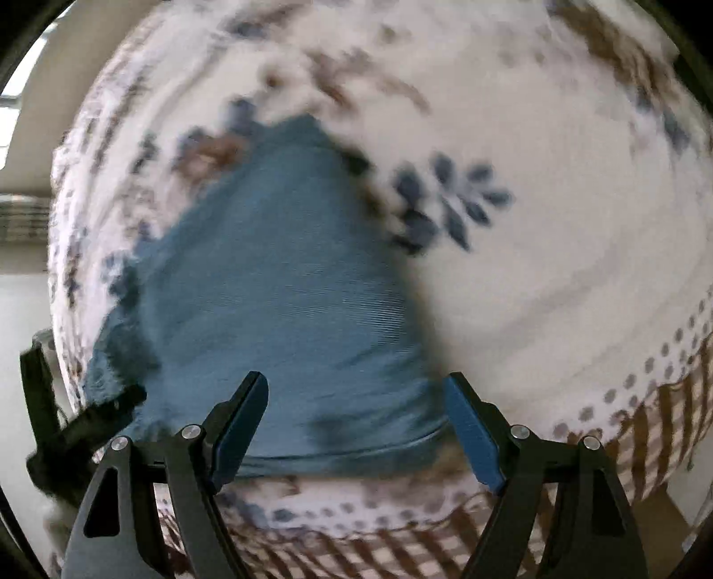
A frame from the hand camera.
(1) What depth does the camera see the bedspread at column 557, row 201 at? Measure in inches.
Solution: About 4.6 inches.
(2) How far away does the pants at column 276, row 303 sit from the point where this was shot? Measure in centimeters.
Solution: About 15.8 centimeters.
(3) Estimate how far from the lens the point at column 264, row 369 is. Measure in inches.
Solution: About 6.4 inches.
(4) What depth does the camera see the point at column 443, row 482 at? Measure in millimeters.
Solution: About 145 millimeters.
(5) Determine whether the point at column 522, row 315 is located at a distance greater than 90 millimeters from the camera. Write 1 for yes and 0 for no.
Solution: 1
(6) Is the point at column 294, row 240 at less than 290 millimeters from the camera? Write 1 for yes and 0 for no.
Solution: 1
